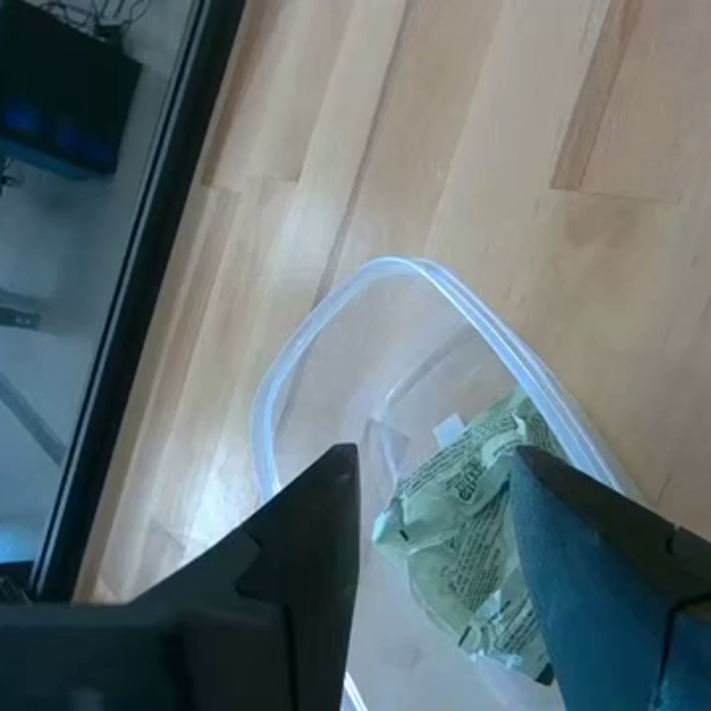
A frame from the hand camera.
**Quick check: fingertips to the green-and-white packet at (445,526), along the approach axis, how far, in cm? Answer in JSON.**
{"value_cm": 4.5}

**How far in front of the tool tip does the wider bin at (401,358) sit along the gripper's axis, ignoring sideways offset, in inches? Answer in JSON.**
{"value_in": 5.0}

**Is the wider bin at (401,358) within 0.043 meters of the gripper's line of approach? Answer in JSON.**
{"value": true}

